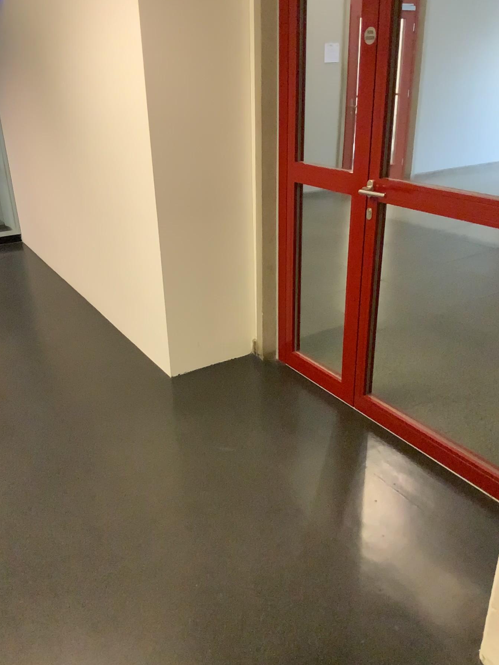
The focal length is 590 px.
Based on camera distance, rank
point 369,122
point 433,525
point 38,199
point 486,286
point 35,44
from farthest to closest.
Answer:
point 38,199, point 486,286, point 35,44, point 369,122, point 433,525

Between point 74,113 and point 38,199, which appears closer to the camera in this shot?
point 74,113

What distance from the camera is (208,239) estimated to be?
3.02m

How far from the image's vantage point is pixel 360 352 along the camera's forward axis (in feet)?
8.94

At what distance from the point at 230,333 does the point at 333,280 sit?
2.53 ft

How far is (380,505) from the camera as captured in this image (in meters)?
2.21

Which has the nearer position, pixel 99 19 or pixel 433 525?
pixel 433 525

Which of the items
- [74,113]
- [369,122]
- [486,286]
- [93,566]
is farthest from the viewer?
[486,286]

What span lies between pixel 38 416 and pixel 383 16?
227 centimetres

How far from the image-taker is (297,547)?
2031 millimetres

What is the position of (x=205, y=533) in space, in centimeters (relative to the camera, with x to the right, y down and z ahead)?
(-16, 71, 209)

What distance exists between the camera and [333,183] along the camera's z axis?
261 cm

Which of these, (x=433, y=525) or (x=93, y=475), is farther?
(x=93, y=475)

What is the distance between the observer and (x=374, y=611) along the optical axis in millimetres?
1786

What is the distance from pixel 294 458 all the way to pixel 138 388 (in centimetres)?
98

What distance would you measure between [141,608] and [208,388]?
53.8 inches

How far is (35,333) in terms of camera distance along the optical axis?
3.75 m

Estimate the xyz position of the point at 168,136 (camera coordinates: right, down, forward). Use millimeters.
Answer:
(-368, -898, 2688)

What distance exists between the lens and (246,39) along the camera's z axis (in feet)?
8.73

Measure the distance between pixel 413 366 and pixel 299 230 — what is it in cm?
98

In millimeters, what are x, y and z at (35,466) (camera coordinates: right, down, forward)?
(-894, 561, 2466)

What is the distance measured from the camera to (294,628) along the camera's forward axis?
1.74m

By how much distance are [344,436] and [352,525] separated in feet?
1.86
